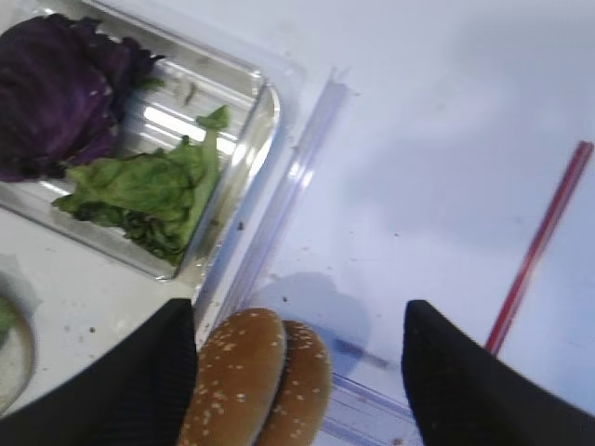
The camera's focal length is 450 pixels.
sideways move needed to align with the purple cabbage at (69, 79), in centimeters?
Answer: left by 13.8
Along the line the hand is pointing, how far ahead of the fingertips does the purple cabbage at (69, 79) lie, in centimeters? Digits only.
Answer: 18.7
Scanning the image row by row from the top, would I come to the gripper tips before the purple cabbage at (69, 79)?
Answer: no
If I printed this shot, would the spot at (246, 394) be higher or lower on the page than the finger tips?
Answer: lower
